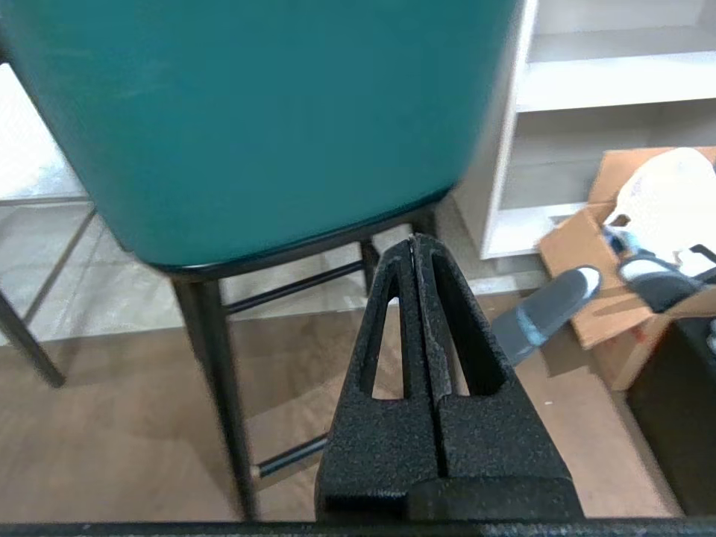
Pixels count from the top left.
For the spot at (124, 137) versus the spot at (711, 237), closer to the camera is the spot at (124, 137).
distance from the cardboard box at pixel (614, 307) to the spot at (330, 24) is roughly 73.7 cm
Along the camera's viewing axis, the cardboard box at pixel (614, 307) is 82.9 cm out.
